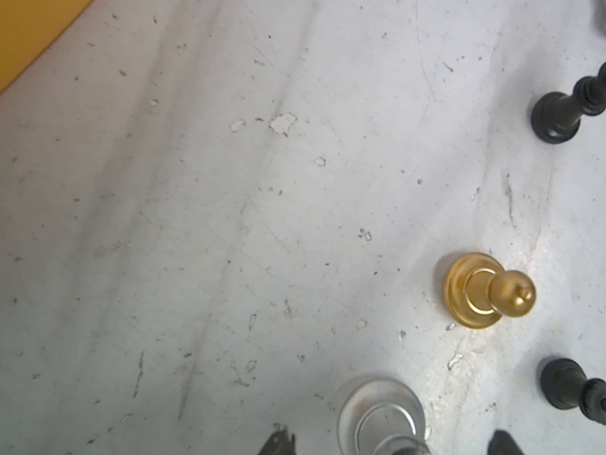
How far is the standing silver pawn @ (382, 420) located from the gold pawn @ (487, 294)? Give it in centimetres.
5.2

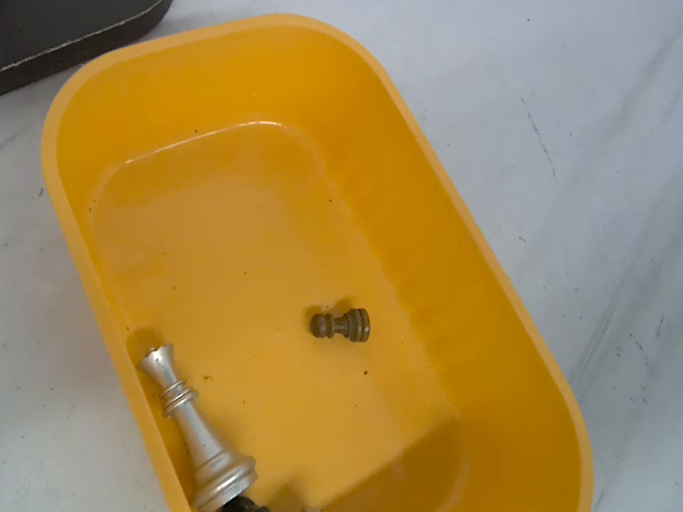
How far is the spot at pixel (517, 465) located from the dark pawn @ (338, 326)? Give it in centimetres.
9.4

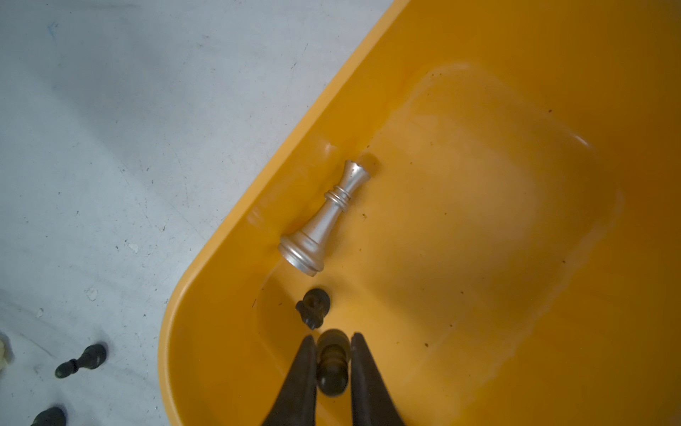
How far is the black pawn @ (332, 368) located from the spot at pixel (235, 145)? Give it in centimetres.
14.8

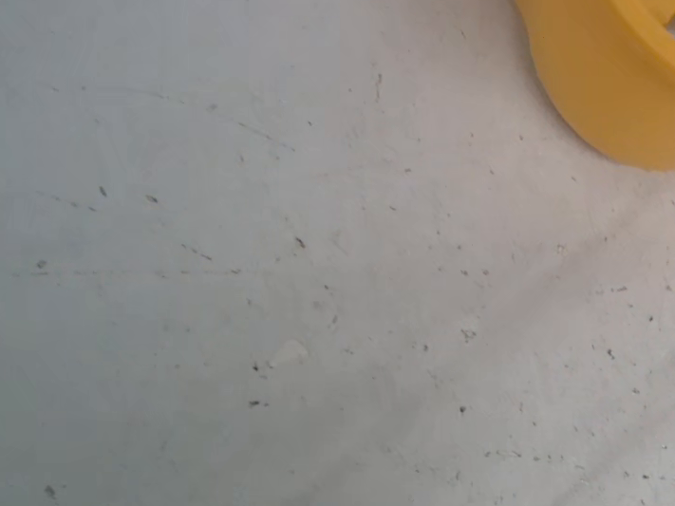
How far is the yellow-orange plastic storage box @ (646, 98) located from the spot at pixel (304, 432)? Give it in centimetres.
11.6

